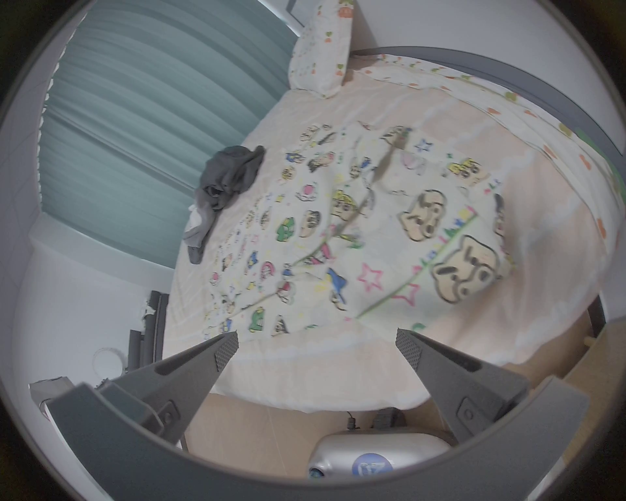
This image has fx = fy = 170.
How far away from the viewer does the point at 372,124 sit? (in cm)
26.7
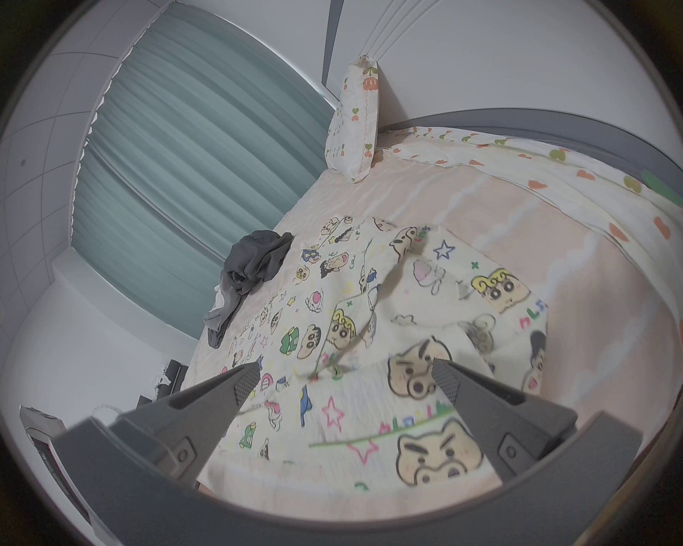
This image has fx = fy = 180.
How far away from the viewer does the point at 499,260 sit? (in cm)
13.3
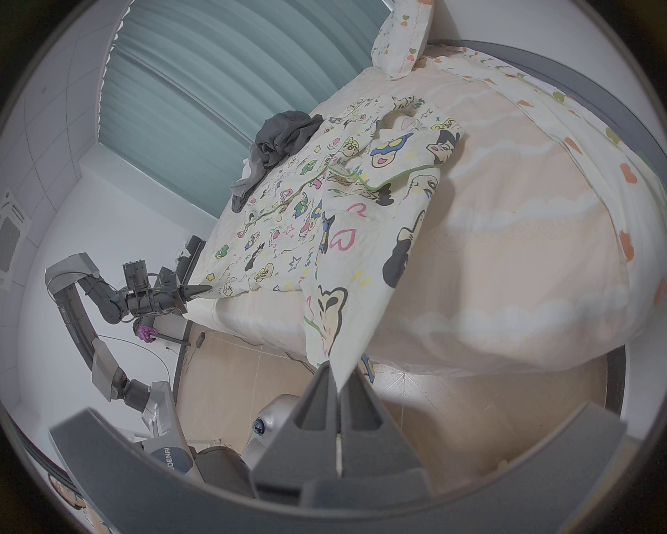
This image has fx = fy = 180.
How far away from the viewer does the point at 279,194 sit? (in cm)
41.5
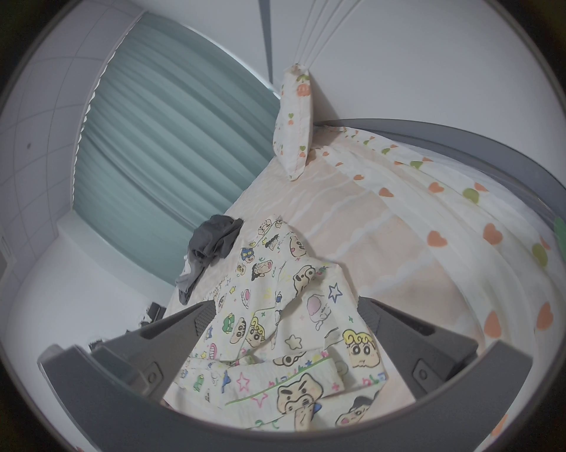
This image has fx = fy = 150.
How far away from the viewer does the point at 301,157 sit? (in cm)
52.8
